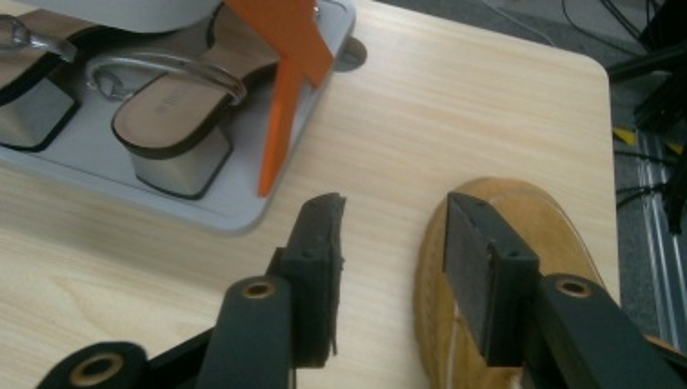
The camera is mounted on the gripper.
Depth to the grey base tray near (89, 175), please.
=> around 0.276 metres
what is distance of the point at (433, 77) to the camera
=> around 0.357 metres
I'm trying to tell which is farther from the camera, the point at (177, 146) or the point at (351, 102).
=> the point at (351, 102)
